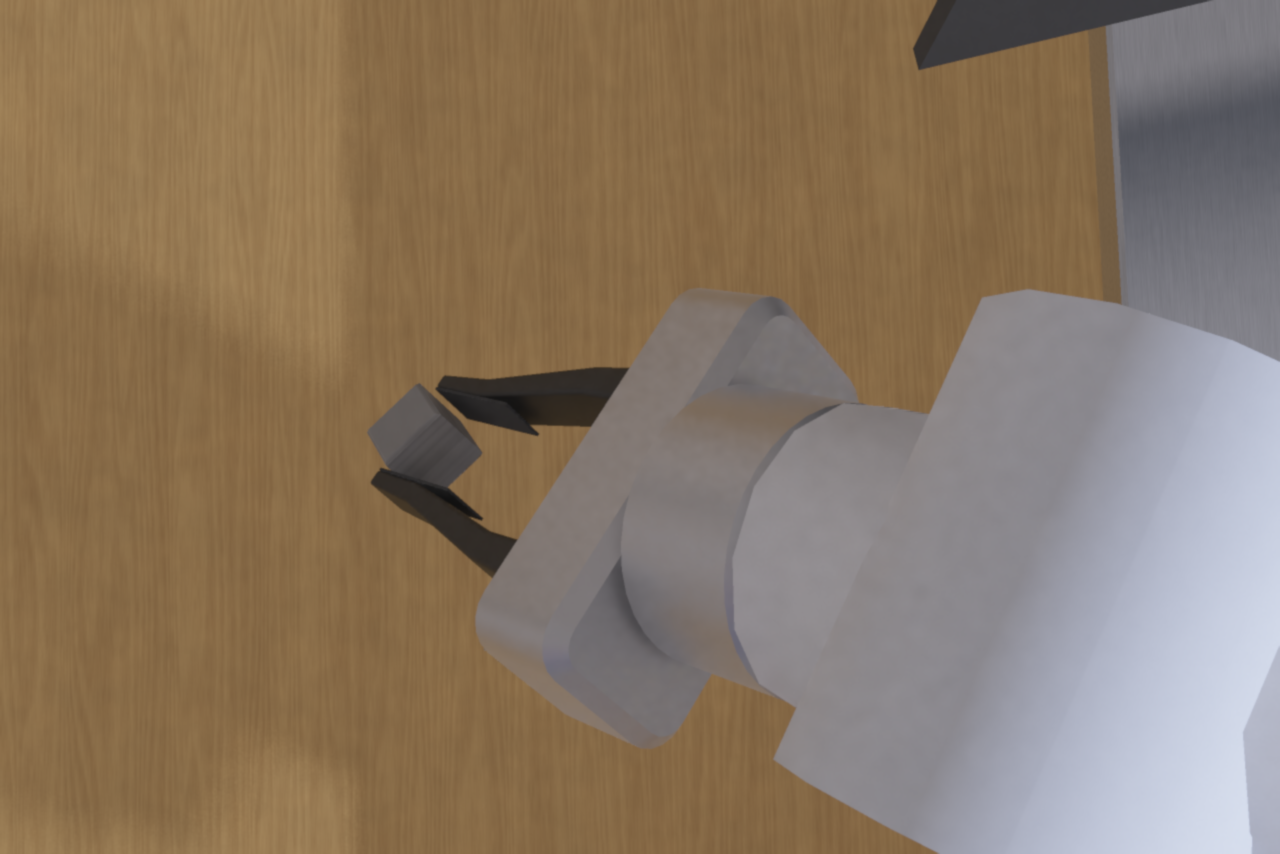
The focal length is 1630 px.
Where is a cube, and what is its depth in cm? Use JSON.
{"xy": [424, 439], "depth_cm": 51.5}
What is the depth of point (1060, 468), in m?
0.302
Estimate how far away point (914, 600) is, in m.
0.313
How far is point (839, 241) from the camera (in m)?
1.339
